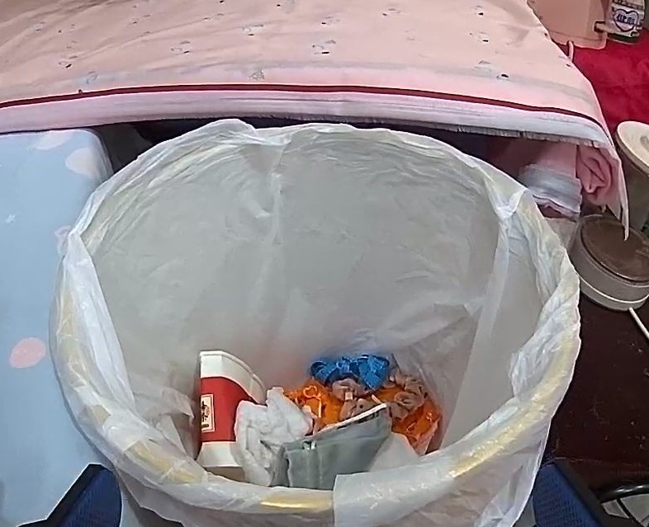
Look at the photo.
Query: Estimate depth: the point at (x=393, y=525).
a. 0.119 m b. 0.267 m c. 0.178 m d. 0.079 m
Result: c
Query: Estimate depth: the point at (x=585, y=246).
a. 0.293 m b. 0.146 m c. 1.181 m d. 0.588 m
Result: d
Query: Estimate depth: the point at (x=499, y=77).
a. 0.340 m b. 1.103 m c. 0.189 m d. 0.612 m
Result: a
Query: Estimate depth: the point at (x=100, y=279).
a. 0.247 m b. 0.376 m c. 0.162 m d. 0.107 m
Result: a
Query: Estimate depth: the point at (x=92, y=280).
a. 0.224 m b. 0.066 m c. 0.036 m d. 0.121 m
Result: a
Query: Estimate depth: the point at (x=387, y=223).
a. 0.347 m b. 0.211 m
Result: a
